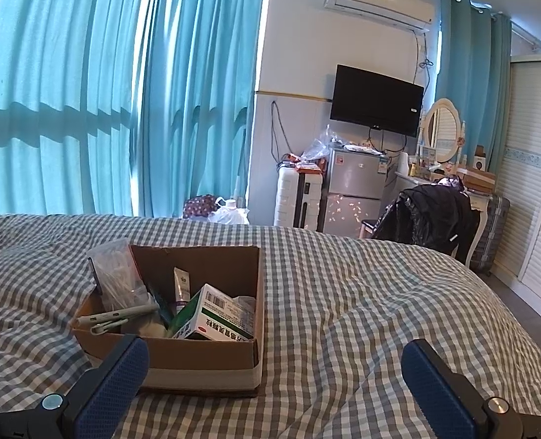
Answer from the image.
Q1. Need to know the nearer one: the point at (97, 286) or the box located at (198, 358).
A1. The box located at (198, 358) is in front.

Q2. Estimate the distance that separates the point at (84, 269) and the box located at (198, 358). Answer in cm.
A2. I get 39.9 cm.

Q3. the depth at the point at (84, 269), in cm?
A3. Its depth is about 53.3 cm.

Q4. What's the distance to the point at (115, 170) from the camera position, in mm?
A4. Roughly 1924 mm from the viewpoint.

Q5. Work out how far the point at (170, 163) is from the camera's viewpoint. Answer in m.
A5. It's roughly 2.340 m from the lens.

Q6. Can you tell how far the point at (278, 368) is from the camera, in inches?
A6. It's about 14.3 in away.

